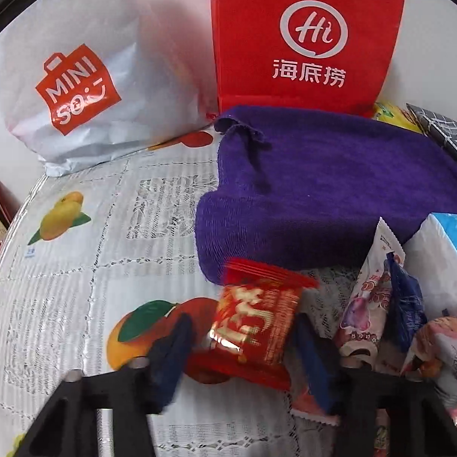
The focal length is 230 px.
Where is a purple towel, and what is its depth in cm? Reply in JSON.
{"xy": [309, 181], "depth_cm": 19.9}
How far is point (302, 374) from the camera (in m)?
0.113
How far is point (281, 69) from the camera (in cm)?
20.6
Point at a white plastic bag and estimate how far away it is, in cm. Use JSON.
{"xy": [131, 83], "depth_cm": 16.2}
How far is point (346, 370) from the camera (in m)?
0.071
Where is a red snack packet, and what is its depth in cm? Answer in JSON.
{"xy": [248, 333], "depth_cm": 10.6}
